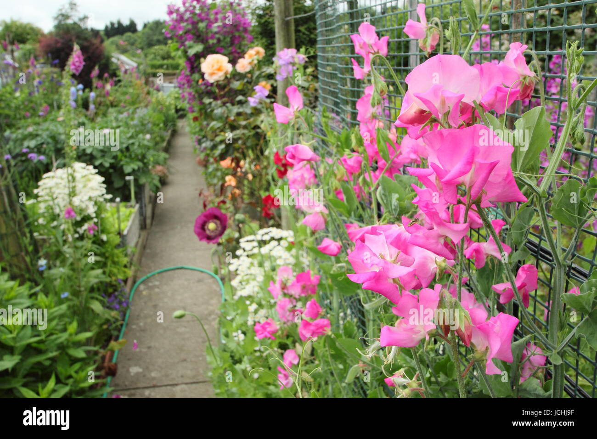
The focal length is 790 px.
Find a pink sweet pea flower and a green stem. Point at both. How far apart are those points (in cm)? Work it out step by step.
Pink sweet pea flower: at (470, 165), depth ≈ 36.1 cm
Green stem: at (512, 278), depth ≈ 42.8 cm
Offset across the image ≈ 6.8 cm
Depth offset = 42.8 − 36.1 = 6.7 cm
Total distance = √(offset across the image² + depth offset²) = √(6.8² + 6.7²) = 9.5 cm
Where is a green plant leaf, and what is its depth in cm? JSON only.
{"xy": [567, 204], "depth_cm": 43.6}
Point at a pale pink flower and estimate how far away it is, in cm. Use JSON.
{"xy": [495, 340], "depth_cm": 40.4}
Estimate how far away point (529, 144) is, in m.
0.399
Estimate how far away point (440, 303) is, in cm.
39.9
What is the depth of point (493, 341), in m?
0.404
